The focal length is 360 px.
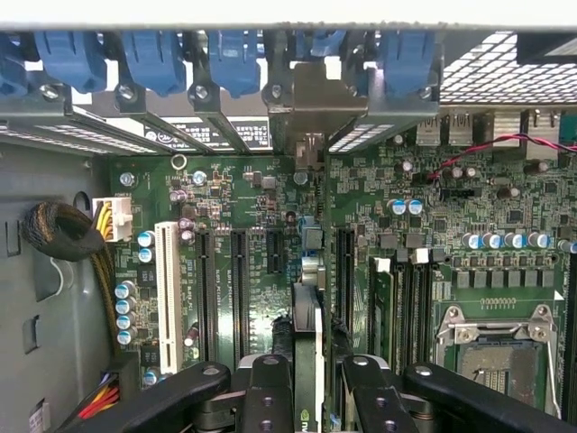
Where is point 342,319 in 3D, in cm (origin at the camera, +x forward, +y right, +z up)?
(21.1, 3.2, -5.9)

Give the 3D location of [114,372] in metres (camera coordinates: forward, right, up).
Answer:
(0.191, -0.094, -0.082)

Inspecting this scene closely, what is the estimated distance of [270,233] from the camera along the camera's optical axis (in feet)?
0.677

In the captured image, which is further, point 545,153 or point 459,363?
point 459,363

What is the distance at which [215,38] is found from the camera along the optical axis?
81 mm

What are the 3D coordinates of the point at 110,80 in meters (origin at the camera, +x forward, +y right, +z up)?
(0.093, -0.047, 0.037)

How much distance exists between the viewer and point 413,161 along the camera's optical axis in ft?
0.676

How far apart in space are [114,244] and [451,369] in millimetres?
216

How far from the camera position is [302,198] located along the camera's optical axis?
207mm

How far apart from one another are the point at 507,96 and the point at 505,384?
6.79 inches

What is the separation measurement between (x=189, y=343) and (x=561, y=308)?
22.6 centimetres

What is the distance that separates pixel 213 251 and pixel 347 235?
0.079 m

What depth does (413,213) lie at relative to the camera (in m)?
0.205

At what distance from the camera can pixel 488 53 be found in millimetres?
107

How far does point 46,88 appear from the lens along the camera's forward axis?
0.093 m

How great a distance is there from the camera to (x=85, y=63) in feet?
0.270

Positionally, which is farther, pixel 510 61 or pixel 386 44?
pixel 510 61

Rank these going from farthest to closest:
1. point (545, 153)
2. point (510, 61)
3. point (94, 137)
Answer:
point (545, 153) → point (94, 137) → point (510, 61)

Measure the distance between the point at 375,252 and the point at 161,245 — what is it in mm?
123

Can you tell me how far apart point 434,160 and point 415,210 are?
3.2 cm

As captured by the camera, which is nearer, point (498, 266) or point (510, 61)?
point (510, 61)

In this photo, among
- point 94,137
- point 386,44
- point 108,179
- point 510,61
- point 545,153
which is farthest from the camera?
point 108,179

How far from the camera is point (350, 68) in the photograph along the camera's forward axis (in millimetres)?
96
